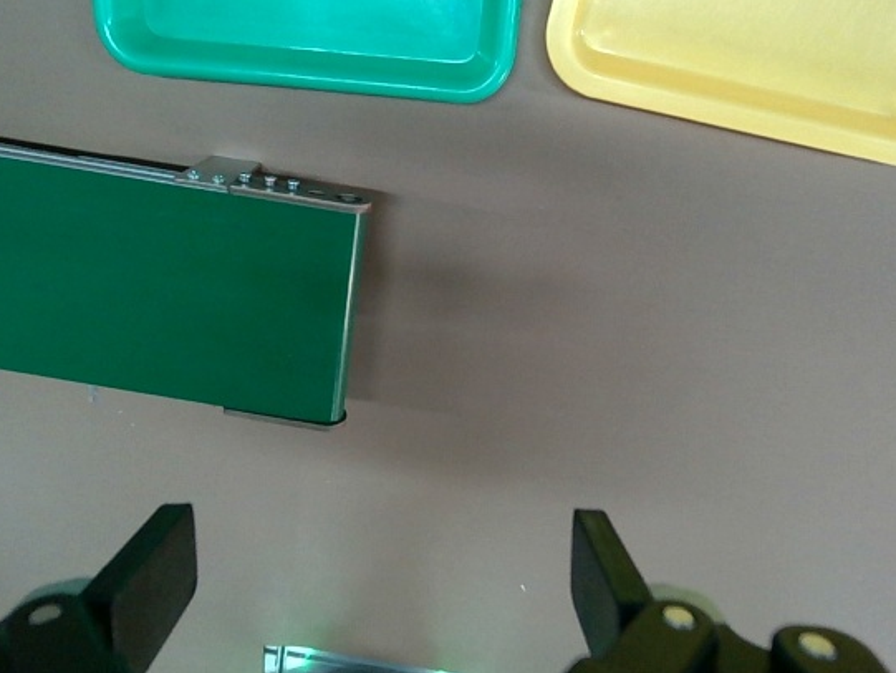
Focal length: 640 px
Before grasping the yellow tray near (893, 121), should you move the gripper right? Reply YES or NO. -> YES
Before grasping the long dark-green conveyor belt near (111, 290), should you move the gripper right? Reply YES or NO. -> NO
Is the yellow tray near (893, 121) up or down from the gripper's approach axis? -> up
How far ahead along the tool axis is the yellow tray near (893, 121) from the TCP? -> 24.3 centimeters
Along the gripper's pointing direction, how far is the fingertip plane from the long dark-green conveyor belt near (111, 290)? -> 24.6 centimeters
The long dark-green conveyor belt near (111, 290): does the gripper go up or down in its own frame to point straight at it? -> up
